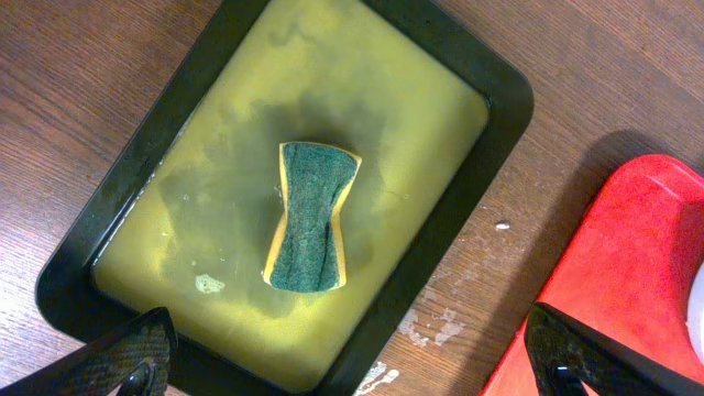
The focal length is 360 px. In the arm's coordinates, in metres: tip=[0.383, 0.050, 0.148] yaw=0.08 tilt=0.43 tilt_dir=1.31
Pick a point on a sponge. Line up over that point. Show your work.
Sponge: at (304, 270)
Where the gripper would land: (319, 244)
Error right in the image ≈ -0.009 m
Error up in the image ≈ -0.016 m
Image right, in the arm's axes = (cos(yaw), sin(yaw)) = (cos(0.08), sin(0.08)) = (0.997, 0.080)
Image up, in the arm's axes = (-sin(yaw), cos(yaw)) = (-0.080, 0.997)
Move = error right × image right + error up × image up = -0.009 × (0.997, 0.080) + (-0.016) × (-0.080, 0.997) = (-0.008, -0.017) m
New position = tip + move = (0.383, 0.050) + (-0.008, -0.017) = (0.375, 0.033) m
Length of the move = √((-0.008)² + (-0.017)²) = 0.019 m
Lined up before the move (within 0.02 m)? 0.019 < 0.02, so yes
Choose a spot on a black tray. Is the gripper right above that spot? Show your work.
Black tray: at (77, 309)
Where the gripper would land: (319, 244)
Error right in the image ≈ -0.139 m
Error up in the image ≈ -0.038 m
Image right, in the arm's axes = (cos(yaw), sin(yaw)) = (cos(0.08), sin(0.08)) = (0.997, 0.080)
Image up, in the arm's axes = (-sin(yaw), cos(yaw)) = (-0.080, 0.997)
Move = error right × image right + error up × image up = -0.139 × (0.997, 0.080) + (-0.038) × (-0.080, 0.997) = (-0.136, -0.049) m
New position = tip + move = (0.383, 0.050) + (-0.136, -0.049) = (0.247, 0.001) m
Length of the move = √((-0.136)² + (-0.049)²) = 0.145 m
Lined up (within 0.02 m)? 0.145 ≥ 0.02, so no
